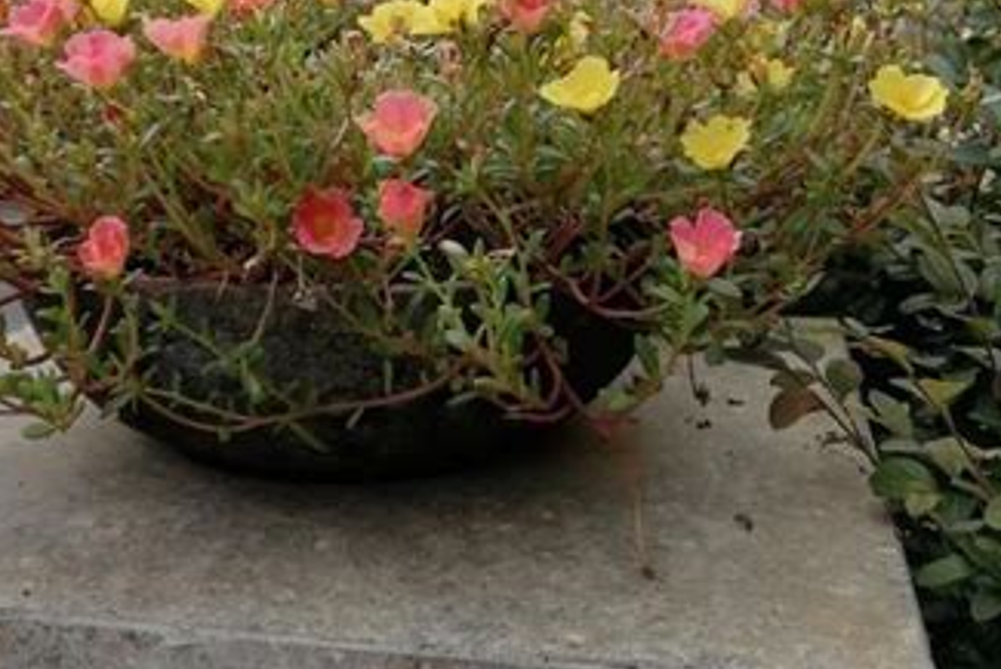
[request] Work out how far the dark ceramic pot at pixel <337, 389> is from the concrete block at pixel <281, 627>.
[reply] 11.2 centimetres.
